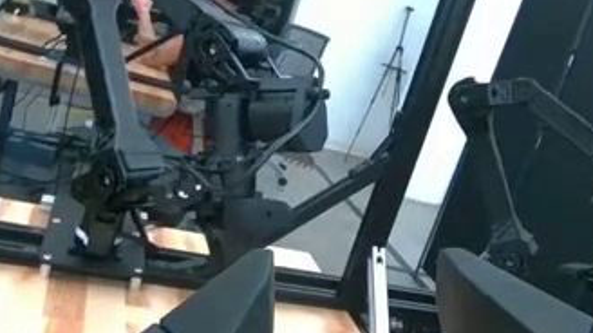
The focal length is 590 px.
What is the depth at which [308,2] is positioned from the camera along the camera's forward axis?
14.738 feet

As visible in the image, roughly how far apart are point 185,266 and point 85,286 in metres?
0.124

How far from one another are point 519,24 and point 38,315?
9.616 feet

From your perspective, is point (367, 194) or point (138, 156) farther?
point (367, 194)

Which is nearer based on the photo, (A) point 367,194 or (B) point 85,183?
(B) point 85,183

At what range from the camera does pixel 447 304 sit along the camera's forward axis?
9.9 cm

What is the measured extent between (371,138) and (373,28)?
2.877ft

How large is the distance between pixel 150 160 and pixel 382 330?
1.213ft

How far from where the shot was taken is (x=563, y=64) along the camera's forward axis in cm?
268.5

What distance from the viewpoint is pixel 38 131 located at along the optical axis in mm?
2880

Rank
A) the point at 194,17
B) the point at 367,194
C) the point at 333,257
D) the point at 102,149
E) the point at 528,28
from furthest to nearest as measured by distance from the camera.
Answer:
the point at 528,28
the point at 333,257
the point at 367,194
the point at 102,149
the point at 194,17

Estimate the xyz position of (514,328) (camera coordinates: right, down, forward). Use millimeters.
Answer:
(28, 21, 75)

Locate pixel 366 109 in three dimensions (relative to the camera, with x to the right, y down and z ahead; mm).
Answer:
(565, -458, 4739)

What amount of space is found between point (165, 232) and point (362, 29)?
12.929ft

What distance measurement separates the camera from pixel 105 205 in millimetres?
695

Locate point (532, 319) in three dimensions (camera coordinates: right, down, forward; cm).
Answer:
(3.1, 2.0, 7.5)

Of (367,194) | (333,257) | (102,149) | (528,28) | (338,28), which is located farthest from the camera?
(338,28)

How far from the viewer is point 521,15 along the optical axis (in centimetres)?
301.9

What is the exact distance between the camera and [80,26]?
2.289 feet

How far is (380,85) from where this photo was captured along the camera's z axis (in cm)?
471.6

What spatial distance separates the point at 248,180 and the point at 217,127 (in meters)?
0.064

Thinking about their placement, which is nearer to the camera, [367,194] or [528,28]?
[367,194]

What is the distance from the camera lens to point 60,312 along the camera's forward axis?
630 mm
